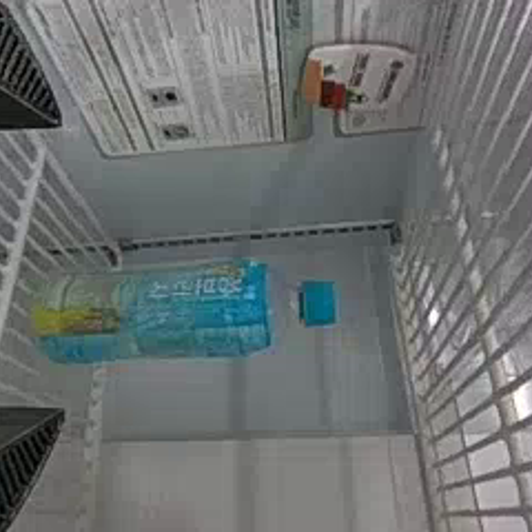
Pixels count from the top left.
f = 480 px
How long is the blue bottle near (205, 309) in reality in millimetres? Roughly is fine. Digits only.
158
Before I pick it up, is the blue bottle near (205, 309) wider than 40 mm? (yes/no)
yes
